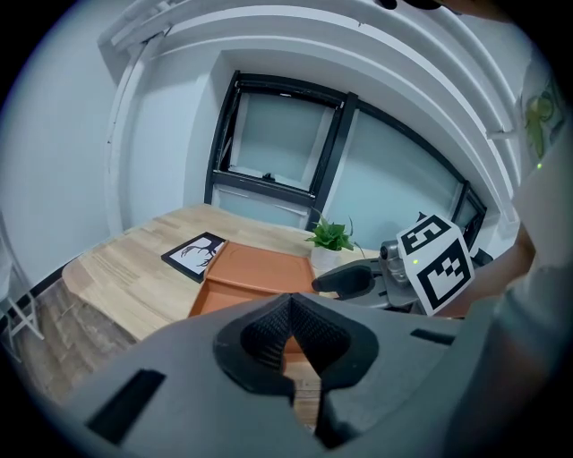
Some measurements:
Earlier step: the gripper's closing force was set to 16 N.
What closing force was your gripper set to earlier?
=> My gripper's closing force was set to 16 N.
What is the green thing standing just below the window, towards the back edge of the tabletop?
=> It is a small leafy plant in a white pot.
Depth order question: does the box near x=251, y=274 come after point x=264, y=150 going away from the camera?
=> No.
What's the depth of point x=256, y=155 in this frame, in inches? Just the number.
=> 42.9
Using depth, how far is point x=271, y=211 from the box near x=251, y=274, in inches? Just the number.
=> 35.5
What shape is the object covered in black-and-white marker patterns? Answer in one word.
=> Cube
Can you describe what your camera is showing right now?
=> I see a wooden table by a frosted window, with an orange-brown container, a potted plant, a black-and-white picture and another gripper carrying a marker cube, with my own gripper in the foreground.
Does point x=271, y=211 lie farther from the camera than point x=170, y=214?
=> Yes.
